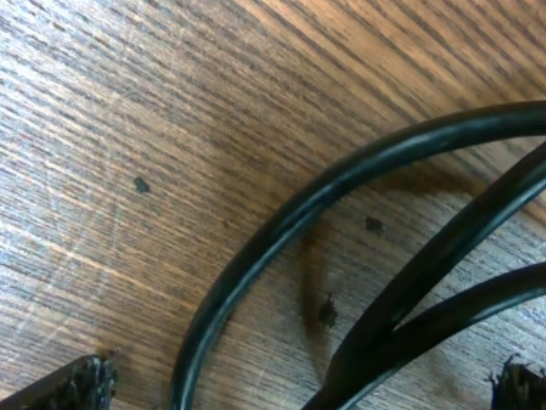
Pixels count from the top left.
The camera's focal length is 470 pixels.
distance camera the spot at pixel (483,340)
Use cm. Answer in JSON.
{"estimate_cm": 10.9}
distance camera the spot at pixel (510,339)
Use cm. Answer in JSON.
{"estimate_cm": 10.9}
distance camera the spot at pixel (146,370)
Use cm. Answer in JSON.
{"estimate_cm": 10.2}
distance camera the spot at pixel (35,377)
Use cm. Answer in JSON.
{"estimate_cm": 10.0}
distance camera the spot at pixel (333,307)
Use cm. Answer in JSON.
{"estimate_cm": 10.2}
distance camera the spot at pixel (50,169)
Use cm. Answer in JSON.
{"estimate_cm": 8.8}
